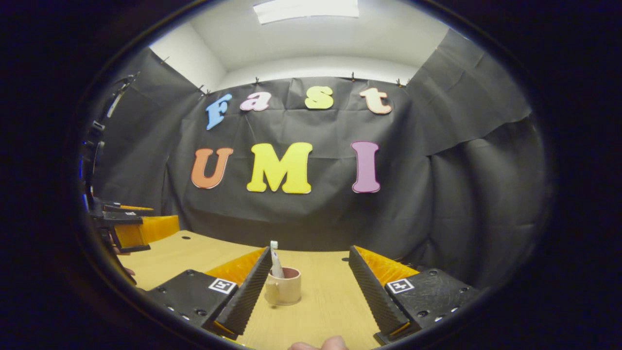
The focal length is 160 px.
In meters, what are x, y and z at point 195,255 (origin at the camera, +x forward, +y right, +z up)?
(0.436, -0.502, -0.368)

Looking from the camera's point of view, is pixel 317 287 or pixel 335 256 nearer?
pixel 317 287

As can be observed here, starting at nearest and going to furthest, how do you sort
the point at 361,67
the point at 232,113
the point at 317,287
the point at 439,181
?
the point at 317,287, the point at 439,181, the point at 232,113, the point at 361,67

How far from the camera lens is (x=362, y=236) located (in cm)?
71.8

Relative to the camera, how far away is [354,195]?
73.2 cm

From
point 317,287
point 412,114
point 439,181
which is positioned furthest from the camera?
point 412,114

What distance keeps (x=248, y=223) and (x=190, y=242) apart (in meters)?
0.386

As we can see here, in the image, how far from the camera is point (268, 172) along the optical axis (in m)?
0.792

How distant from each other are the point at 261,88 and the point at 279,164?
815 millimetres

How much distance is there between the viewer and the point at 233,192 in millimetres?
771

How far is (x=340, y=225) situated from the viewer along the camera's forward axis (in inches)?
28.61

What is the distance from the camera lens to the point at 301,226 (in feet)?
2.393

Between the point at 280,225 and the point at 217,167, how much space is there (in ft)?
1.809

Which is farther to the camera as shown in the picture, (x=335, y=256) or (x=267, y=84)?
(x=267, y=84)

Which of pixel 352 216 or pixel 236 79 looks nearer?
pixel 352 216

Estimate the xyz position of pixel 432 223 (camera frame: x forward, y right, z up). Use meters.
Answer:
(0.648, 0.689, -0.286)

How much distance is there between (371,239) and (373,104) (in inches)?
37.03

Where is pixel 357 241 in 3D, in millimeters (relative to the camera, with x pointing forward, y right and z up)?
(717, 236, -362)

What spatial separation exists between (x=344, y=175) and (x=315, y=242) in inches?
16.17

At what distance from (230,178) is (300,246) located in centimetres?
57.4

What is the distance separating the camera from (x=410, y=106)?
2.716ft

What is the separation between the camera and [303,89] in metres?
0.947

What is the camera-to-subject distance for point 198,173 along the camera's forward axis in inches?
32.30
